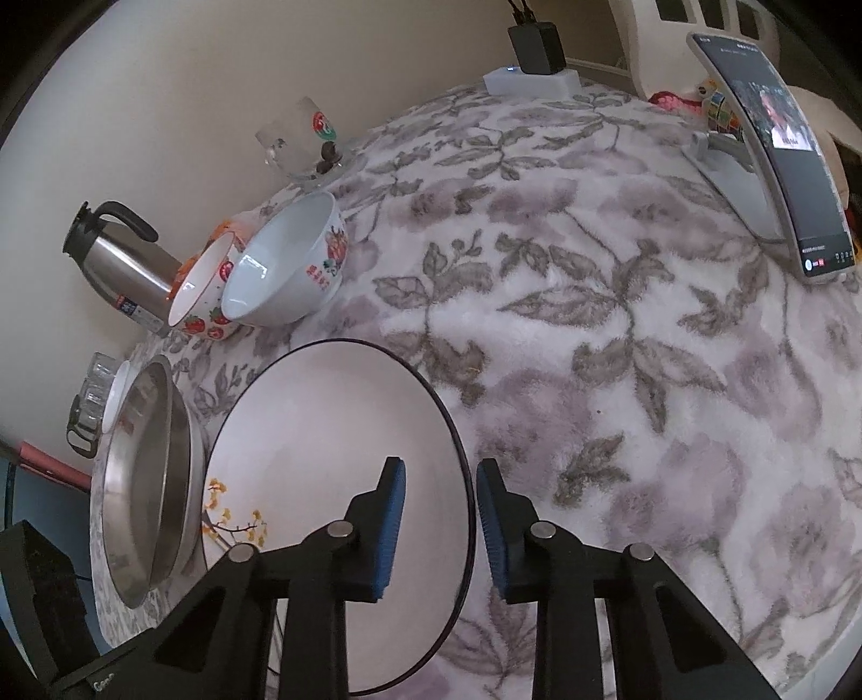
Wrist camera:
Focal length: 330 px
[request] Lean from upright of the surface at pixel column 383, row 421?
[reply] approx. 62°
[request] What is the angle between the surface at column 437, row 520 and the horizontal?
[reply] approx. 33°
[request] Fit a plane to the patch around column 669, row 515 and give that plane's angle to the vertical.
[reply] approx. 90°
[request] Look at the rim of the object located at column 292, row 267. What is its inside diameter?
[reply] approx. 10.8 centimeters
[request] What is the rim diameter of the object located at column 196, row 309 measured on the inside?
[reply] approx. 10.8 centimeters
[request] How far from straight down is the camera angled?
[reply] approx. 38°
